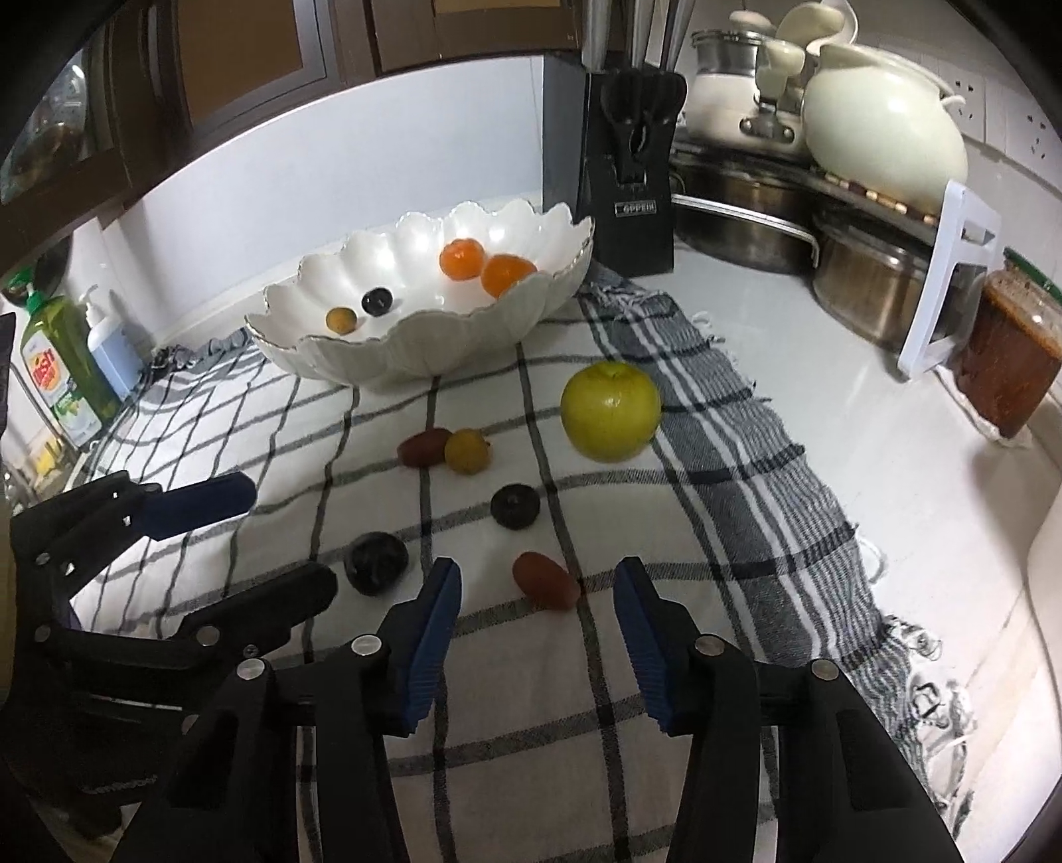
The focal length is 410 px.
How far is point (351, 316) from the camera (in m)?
0.314
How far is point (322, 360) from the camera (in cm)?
20.6
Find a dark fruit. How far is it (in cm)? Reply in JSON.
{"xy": [378, 558], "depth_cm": 15.5}
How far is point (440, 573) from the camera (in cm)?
10.9
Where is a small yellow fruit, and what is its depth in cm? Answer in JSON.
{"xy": [466, 453], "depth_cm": 19.8}
